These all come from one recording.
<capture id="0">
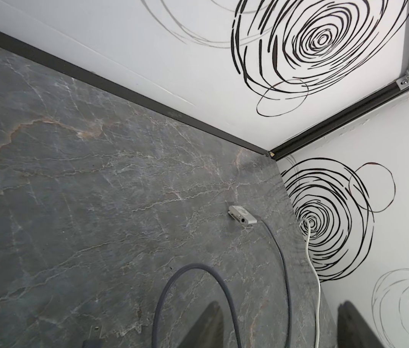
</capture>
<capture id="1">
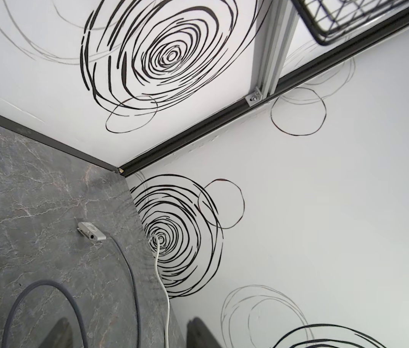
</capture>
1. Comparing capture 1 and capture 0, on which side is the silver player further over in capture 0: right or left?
Right
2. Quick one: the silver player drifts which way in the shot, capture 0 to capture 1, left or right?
Left
